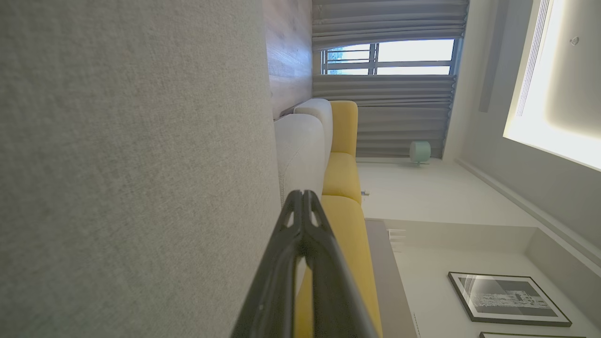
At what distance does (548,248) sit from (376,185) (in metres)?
1.528

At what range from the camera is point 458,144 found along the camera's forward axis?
3389 millimetres

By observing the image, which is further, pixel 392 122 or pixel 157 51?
pixel 392 122

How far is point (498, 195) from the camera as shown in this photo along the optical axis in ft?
7.790

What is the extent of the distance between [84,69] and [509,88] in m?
3.626

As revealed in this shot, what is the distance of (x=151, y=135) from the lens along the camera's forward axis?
12.9cm

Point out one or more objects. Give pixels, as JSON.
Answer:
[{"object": "window", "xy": [412, 49]}]

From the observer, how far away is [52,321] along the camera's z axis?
3.35 inches

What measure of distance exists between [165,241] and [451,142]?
4059mm

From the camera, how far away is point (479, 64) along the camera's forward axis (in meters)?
2.973

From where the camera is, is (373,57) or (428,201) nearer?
(428,201)

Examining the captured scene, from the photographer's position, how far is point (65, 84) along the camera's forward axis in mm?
87

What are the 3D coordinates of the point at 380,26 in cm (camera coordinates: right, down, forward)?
(108.9, -207.2, 307.5)

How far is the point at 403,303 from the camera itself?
1226mm

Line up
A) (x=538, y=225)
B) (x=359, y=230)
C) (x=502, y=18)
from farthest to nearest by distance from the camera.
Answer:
(x=502, y=18), (x=538, y=225), (x=359, y=230)

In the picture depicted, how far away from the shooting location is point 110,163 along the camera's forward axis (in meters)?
0.107

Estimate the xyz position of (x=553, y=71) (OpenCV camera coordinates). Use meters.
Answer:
(2.396, -1.014, 2.015)

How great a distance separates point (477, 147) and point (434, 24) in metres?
1.752
